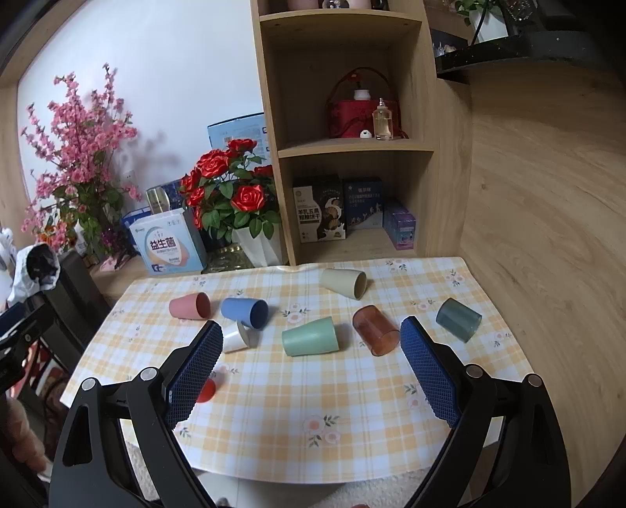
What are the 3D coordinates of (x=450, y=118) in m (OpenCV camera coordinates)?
(0.370, -0.370, 0.470)

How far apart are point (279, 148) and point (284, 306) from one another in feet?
1.325

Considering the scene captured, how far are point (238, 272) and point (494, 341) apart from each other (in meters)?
0.747

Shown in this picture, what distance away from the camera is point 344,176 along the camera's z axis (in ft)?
2.999

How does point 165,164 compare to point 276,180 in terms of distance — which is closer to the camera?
point 276,180

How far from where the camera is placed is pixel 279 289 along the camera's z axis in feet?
2.172

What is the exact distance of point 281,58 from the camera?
2.114ft

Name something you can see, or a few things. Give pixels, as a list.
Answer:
- red cup (207, 391)

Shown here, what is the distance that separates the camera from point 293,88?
2.356ft

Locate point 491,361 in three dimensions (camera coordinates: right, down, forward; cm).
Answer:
(38.6, 21.3, 36.6)

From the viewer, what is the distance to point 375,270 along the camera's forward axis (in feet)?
2.255

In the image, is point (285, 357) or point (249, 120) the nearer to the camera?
point (285, 357)

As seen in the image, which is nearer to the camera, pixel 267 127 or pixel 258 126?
pixel 267 127

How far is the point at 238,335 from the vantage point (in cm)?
46.5

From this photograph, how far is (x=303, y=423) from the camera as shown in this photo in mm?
344

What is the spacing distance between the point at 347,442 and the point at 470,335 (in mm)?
333

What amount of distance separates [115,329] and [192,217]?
48.1cm

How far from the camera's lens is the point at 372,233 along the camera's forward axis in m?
0.924
